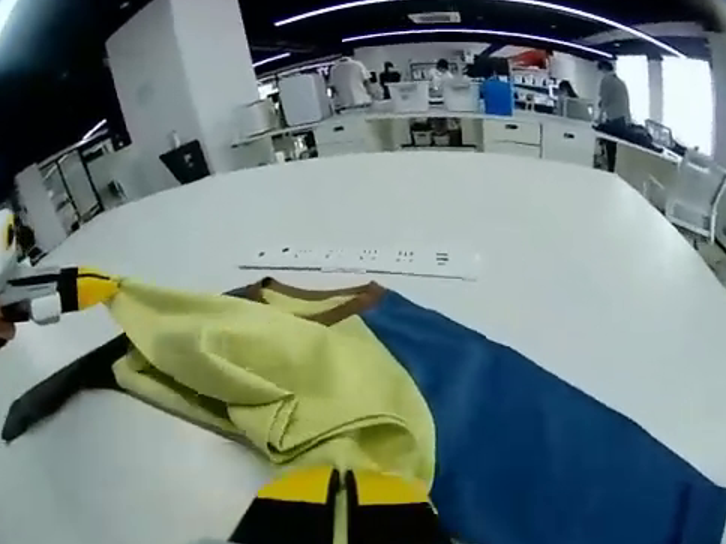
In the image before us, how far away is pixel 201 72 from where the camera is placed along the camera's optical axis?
210.6 centimetres

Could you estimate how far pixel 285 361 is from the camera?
0.641 feet

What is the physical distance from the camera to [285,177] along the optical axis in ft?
2.579

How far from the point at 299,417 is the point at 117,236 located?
36.74 inches

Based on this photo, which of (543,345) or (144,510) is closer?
(144,510)

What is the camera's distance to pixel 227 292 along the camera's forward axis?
0.343 m

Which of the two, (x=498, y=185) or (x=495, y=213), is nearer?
(x=495, y=213)

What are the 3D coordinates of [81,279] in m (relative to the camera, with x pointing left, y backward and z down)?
(0.261, -0.210, -0.006)

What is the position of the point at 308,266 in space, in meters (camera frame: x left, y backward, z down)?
(0.065, -0.375, -0.008)

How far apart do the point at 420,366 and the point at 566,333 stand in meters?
0.138

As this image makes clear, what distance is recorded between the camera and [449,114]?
185.4 cm

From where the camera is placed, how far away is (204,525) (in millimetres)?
128

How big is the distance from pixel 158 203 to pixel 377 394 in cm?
112.9

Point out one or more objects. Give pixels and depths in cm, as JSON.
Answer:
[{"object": "brown collar", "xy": [354, 301], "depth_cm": 29.2}, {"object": "white bench", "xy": [542, 254], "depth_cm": 34.0}]

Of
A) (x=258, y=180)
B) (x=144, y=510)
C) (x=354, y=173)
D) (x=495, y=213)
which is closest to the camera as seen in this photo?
(x=144, y=510)

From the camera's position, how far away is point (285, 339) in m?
0.204

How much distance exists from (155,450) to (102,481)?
63 millimetres

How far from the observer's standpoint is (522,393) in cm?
19.0
